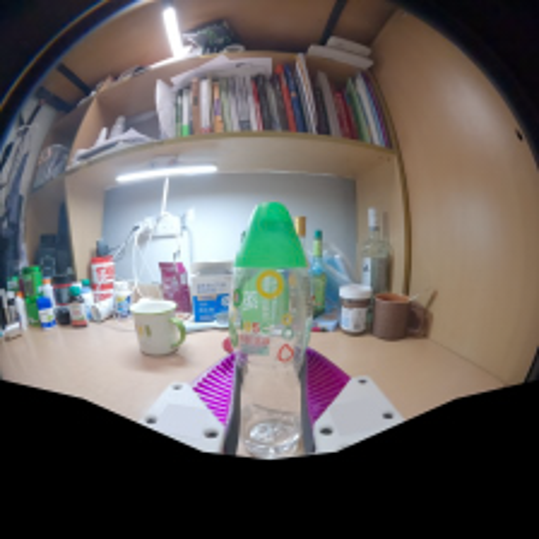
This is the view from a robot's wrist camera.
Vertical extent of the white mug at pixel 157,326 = 0.090 metres.
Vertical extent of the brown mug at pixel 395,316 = 0.088 metres.
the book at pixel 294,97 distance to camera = 0.404 metres.
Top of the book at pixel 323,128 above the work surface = 0.642 metres.
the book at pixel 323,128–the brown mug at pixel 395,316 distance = 0.469 metres.
